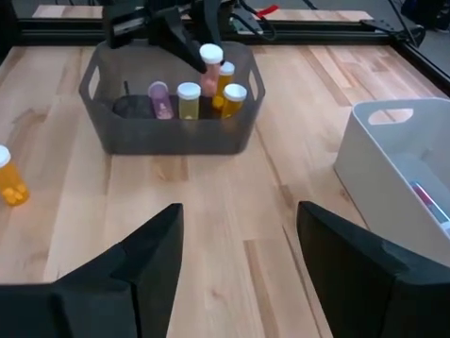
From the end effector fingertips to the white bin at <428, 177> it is 35.3 cm.
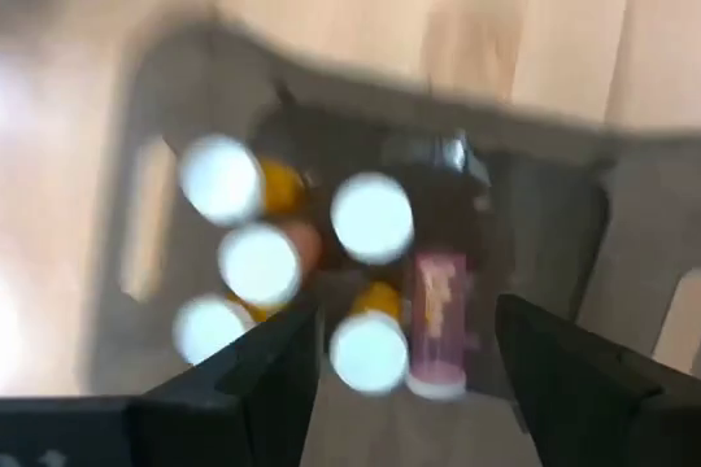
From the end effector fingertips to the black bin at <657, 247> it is 15.6 cm.
